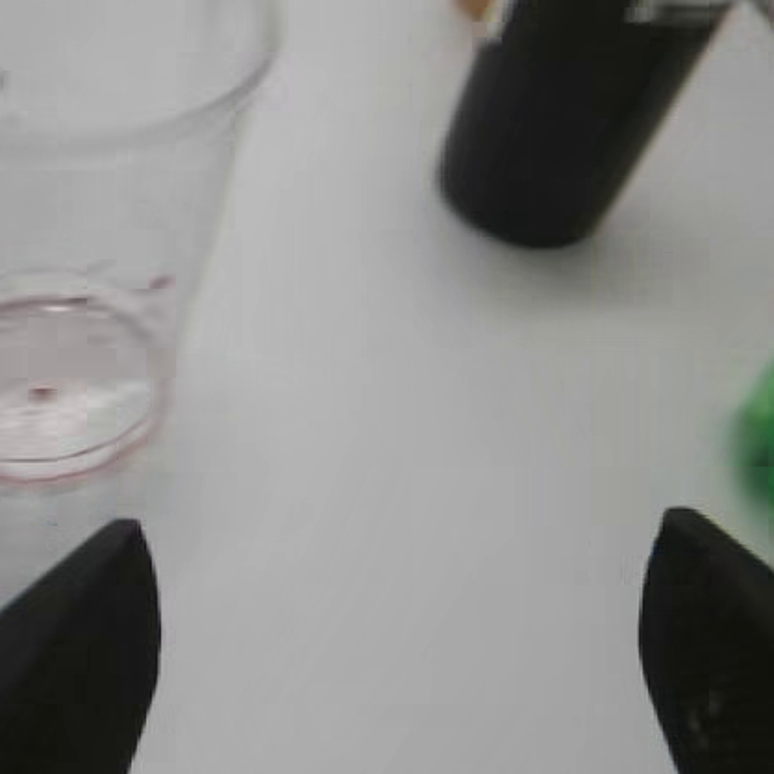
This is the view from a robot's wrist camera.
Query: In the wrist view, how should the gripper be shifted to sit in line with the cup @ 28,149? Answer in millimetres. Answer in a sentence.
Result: Aligning the claw with the cup @ 28,149 in the gripper's frame takes 56 mm to the left and 51 mm up.
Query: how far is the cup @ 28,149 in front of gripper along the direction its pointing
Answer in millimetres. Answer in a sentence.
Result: Ignoring sideways offset, the cup @ 28,149 is ahead of the fingertips along the gripper's pointing direction by 43 mm.
